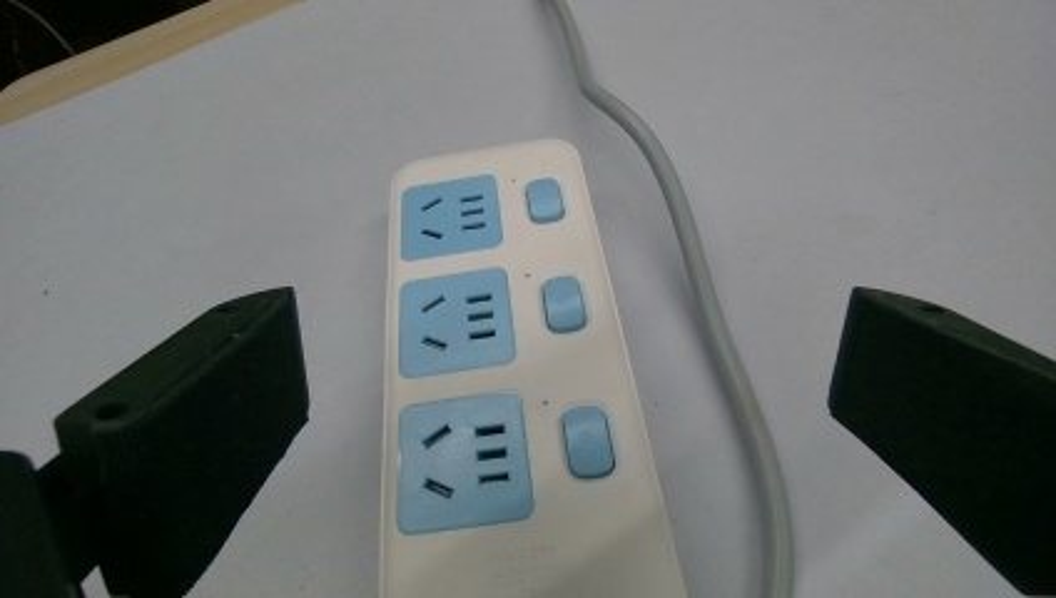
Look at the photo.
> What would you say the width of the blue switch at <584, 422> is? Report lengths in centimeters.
1.1 centimeters
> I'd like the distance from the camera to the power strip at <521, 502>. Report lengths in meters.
0.133 meters
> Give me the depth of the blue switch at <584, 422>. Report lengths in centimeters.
14.1 centimeters
